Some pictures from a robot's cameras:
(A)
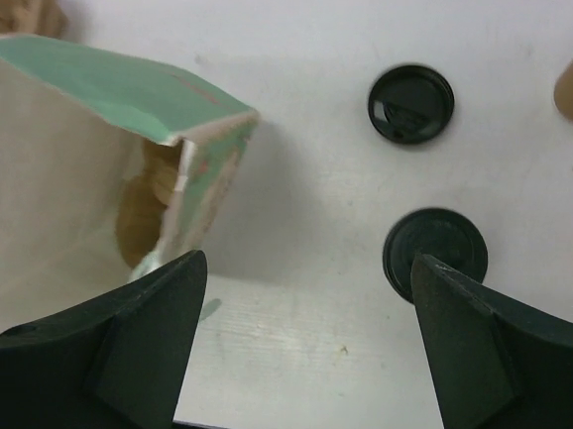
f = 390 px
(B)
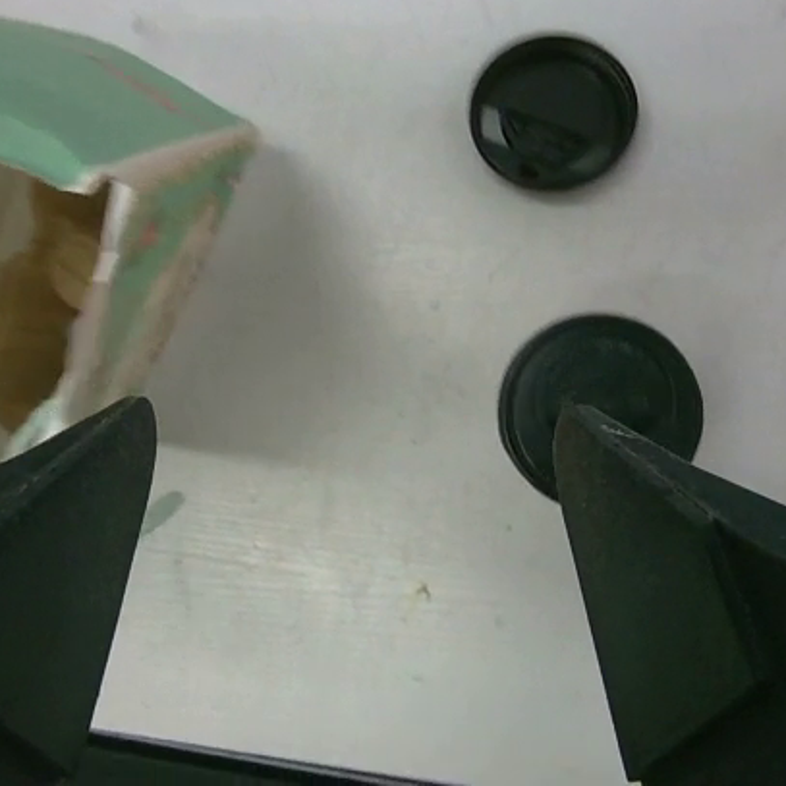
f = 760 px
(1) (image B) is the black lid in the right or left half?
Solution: right
